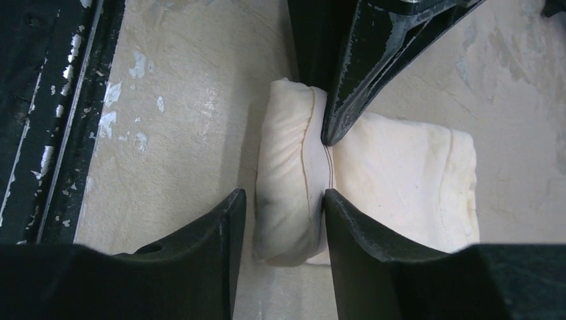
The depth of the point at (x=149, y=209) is 0.136 m.
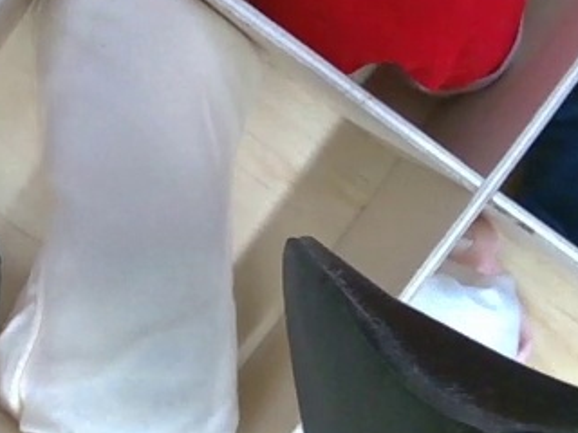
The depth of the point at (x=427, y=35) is 0.163 m.
